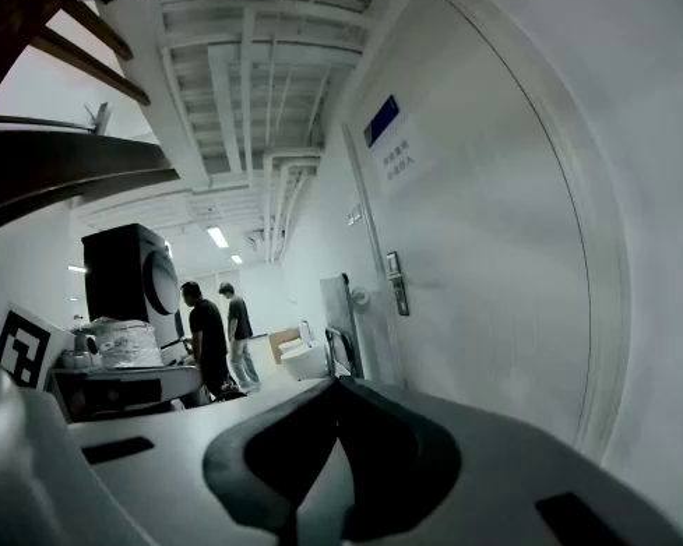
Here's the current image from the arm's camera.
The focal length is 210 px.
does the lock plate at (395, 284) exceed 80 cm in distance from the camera Yes
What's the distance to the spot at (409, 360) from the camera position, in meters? That's 1.054 m.
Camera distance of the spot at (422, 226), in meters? 0.817 m, roughly.
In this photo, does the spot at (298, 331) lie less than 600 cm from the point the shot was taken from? Yes
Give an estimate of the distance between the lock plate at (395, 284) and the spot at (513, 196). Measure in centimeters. ~67.1 cm
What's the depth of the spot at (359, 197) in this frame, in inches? I'd estimate 50.3 in.
